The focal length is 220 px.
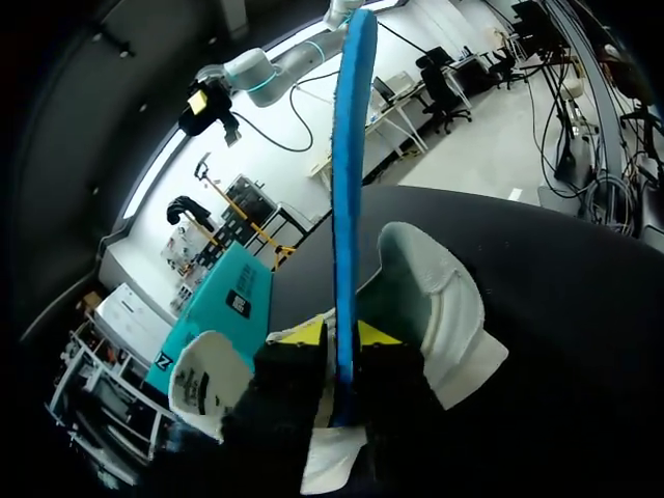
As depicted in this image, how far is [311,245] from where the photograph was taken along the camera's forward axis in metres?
0.591

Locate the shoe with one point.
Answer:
(441, 301)

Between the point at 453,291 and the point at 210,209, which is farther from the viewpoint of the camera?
the point at 210,209

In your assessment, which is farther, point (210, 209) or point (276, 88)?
point (210, 209)

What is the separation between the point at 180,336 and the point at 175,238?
11.102 feet

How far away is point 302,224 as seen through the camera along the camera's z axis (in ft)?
10.337

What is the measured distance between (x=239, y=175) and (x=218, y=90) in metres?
2.542

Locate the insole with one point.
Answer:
(350, 187)

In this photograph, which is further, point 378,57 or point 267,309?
point 378,57

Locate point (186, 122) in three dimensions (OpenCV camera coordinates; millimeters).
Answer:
(-285, -221, 286)

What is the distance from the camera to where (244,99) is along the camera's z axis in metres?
2.408

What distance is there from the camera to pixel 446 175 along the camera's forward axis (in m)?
1.845

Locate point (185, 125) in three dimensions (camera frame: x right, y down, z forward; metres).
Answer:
(-0.288, -0.218, 0.287)

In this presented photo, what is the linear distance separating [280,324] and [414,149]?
3270 millimetres

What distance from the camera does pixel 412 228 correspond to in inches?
4.34

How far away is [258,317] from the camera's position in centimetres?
40.9

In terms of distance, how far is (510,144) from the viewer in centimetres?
136.8

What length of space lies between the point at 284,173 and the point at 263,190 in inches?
15.04

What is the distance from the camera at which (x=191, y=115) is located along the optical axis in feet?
0.920
